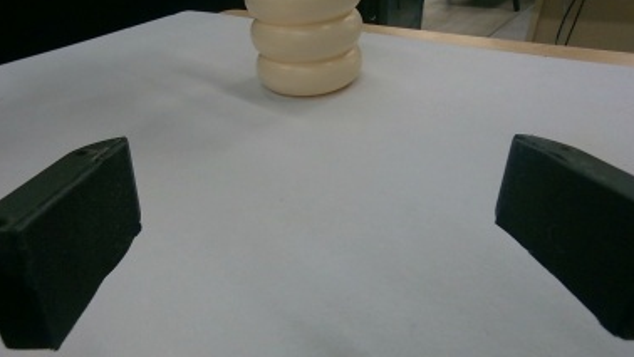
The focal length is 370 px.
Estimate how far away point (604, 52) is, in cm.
39.7
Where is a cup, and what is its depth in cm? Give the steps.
Pixel: (306, 31)
Endpoints: (251, 28), (362, 30)
Size in the image = sqrt((362 - 251)^2 + (30 - 28)^2) = 111 px
Physical size ≈ 9.7 cm
Distance = focal length * physical size / size in the image = 370 * 9.7 / 111 = 32.3 cm
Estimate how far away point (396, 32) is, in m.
0.520
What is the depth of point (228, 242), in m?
0.198
